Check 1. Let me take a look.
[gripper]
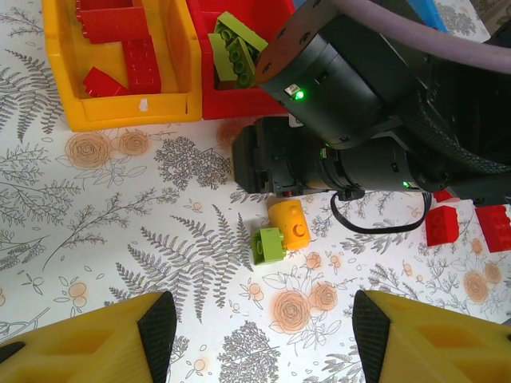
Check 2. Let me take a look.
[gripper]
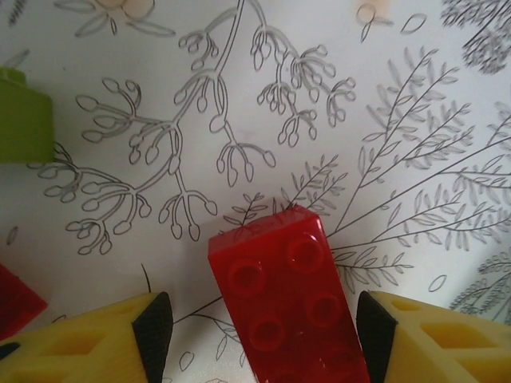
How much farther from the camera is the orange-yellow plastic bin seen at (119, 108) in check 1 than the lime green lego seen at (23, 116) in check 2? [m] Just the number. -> 0.204
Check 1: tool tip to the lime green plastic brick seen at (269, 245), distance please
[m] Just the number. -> 0.198
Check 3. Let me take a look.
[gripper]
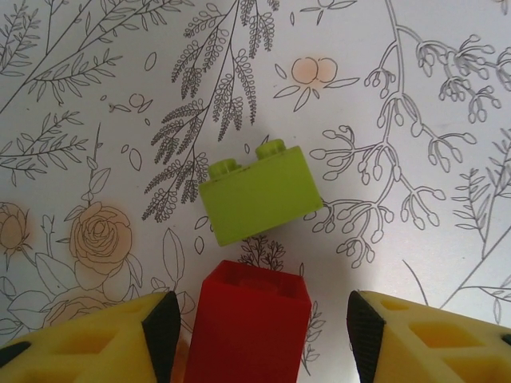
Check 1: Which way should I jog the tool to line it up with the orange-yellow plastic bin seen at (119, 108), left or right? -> left
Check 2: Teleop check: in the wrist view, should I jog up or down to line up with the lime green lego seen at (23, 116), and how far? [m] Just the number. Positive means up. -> 0.056
